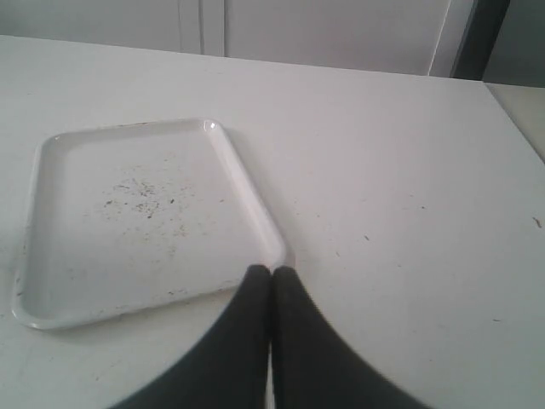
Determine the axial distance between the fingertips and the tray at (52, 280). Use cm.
17.3 cm
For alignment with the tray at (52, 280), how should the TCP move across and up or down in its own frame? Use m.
0.161 m to the left, 0.105 m down
